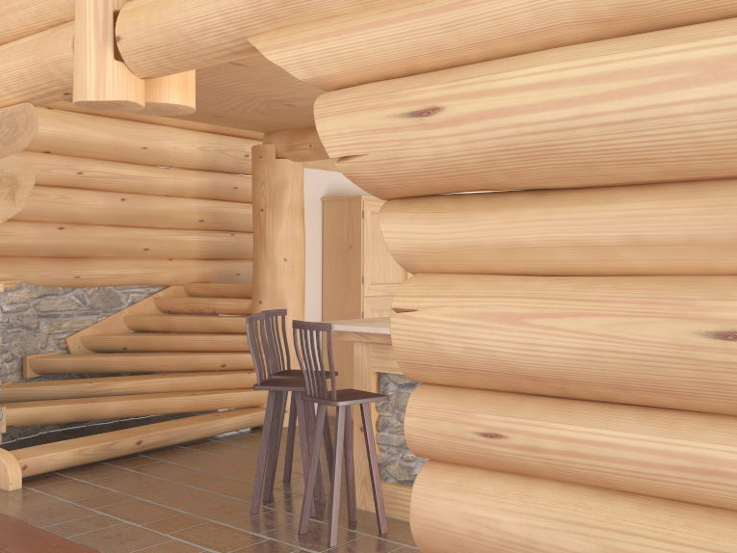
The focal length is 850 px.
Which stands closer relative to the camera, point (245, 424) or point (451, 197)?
point (451, 197)

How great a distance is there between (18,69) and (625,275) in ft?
13.9

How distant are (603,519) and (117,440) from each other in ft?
16.8

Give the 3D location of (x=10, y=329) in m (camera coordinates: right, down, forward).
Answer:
(-3.36, 0.50, 7.99)

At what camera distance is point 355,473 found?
587 cm

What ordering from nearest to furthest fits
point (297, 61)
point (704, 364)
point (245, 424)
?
point (704, 364) → point (297, 61) → point (245, 424)

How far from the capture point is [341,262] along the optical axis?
9.30 m

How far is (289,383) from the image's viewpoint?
5.80 meters

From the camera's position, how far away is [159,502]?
598 cm

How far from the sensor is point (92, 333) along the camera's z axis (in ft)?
28.7

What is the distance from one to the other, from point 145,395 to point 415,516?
17.0ft

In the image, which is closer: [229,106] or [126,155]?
[229,106]

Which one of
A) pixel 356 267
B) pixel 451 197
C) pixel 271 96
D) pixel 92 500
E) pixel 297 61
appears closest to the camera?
pixel 451 197

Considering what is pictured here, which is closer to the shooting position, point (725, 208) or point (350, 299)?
point (725, 208)

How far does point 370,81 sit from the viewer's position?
12.4 feet

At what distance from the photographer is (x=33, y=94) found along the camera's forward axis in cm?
559

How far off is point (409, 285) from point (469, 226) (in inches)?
13.9

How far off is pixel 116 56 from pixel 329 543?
3.14m

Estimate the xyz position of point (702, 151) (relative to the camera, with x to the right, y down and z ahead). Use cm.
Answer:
(106, -39, 270)

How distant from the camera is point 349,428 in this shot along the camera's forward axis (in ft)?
17.9

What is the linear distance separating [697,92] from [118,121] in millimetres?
7315

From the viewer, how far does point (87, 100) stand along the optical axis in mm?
4832

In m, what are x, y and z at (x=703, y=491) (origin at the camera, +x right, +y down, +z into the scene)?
(1.06, 0.68, 2.72)
